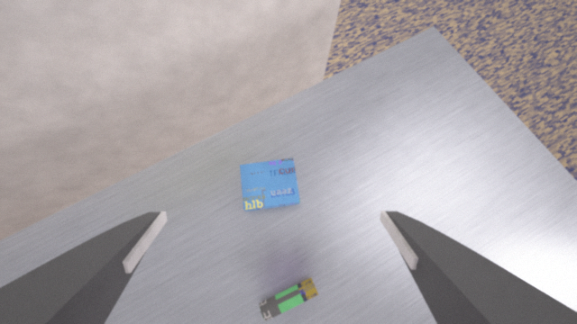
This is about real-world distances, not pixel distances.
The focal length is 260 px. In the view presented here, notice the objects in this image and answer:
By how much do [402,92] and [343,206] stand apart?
0.692ft

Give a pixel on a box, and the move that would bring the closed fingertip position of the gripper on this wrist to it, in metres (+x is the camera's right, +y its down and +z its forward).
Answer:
(269, 184), offset (-0.019, 0.003, 0.211)

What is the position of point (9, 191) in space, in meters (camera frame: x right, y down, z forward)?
(-0.703, 0.074, 0.644)

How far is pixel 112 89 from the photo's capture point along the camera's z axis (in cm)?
54.1

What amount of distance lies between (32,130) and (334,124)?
0.615m

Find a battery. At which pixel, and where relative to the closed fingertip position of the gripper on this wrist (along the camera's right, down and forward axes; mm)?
[288, 299], offset (6, 135, 170)

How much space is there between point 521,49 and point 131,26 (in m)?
1.925

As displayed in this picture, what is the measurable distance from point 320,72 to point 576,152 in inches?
54.35

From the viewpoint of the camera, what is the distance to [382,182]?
0.365 metres

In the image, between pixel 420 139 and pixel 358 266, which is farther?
pixel 420 139

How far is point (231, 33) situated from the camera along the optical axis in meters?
0.574

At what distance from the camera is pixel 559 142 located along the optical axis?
1280 mm

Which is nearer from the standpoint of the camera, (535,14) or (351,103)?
(351,103)

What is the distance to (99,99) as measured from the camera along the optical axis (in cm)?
54.6

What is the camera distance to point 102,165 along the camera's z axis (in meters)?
0.744

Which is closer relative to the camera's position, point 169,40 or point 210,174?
point 210,174

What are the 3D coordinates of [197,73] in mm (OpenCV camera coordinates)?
(-222, -218, 626)

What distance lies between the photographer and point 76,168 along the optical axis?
699mm

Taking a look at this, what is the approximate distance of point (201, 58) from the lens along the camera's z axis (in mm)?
593
